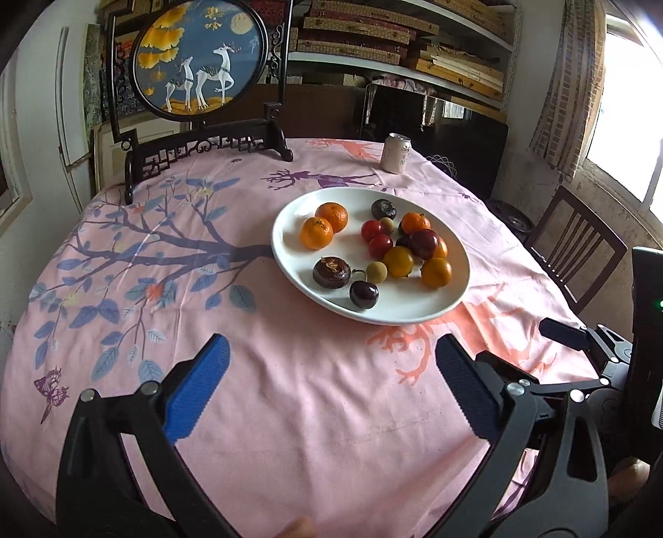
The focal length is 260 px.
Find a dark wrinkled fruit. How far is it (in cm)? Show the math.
Location: (330, 271)
Edges: (313, 272), (350, 272)
Size in the image = 350 − 313 = 37 px
Real size ≈ 4.0 cm
Distance = focal length × real size ÷ size in the image = 260 × 4.0 ÷ 37 = 28.1 cm
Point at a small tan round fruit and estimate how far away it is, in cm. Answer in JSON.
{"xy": [376, 271], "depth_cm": 27.6}
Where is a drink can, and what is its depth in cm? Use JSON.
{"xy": [397, 148], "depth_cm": 52.9}
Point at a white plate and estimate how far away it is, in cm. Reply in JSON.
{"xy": [406, 301], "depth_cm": 27.2}
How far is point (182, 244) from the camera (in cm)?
30.4
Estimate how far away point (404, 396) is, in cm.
19.8
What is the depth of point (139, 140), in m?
0.90
